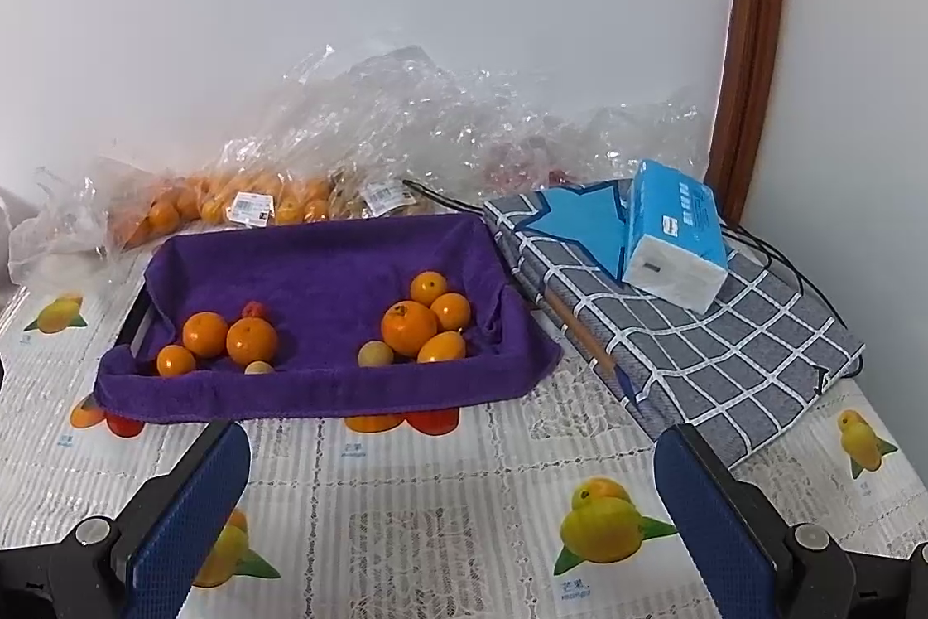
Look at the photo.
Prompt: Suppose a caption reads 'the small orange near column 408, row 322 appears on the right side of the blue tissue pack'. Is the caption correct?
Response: no

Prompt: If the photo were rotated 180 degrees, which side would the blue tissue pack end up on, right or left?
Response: left

